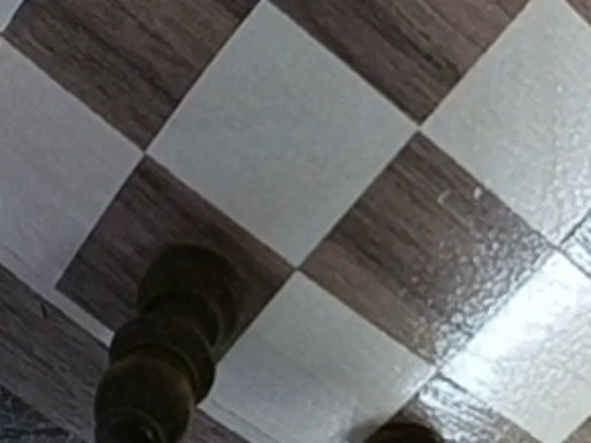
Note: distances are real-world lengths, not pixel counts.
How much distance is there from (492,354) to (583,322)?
17 millimetres

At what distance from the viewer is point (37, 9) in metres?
0.101

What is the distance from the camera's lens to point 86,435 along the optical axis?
0.126m

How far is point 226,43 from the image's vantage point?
10.2 centimetres

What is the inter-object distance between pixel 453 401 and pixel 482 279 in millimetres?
24

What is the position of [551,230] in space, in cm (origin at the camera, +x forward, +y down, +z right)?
(10.8, 0.2, 4.1)

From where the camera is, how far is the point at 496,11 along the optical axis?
0.319ft

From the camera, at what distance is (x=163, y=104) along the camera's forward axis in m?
0.105

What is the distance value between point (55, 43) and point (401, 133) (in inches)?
2.19

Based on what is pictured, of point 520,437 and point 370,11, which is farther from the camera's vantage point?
point 520,437

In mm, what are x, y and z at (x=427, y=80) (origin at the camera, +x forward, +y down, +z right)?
(101, -21, 19)

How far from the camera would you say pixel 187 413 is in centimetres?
8.3

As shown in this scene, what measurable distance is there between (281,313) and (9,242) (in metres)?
0.049

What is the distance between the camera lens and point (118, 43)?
10.2cm

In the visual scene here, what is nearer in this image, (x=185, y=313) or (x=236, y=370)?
(x=185, y=313)

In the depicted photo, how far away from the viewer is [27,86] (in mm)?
105

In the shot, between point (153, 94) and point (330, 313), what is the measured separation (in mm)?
45

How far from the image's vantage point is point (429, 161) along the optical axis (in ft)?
0.346

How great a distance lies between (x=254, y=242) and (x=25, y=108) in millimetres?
43

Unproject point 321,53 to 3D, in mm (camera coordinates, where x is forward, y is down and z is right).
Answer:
(101, -25, 4)
